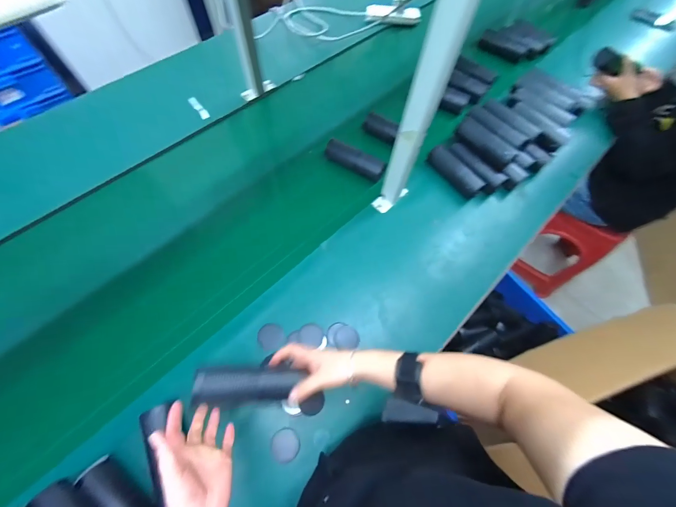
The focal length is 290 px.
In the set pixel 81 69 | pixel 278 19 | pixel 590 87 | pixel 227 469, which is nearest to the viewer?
pixel 227 469

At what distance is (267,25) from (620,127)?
126.8 centimetres

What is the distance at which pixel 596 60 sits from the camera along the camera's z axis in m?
0.902

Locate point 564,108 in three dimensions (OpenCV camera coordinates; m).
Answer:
(0.612, -0.391, 0.783)

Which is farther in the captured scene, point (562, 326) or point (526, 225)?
point (562, 326)

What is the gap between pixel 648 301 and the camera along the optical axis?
1.551 meters

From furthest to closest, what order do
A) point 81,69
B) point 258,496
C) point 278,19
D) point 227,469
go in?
point 81,69 > point 278,19 > point 258,496 > point 227,469

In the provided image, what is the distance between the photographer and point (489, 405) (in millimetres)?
337

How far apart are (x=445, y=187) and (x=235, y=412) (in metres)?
0.713

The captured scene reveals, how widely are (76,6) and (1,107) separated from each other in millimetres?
562

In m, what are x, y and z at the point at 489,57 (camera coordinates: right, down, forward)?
(0.549, -0.712, 1.052)

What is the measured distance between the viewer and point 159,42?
1.523 meters

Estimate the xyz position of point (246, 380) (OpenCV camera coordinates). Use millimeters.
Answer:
(-134, 186, 425)

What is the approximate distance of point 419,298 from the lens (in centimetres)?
66.1

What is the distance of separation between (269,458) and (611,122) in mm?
1404

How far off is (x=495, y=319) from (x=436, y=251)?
526 millimetres

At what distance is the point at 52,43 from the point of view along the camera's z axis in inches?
52.56

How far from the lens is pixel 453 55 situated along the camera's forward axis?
41.5cm

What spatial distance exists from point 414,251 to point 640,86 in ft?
2.963

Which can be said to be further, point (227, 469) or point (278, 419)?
point (278, 419)

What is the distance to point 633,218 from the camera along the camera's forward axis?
3.296ft

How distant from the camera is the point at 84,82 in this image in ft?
4.846

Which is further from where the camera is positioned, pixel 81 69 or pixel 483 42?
pixel 81 69
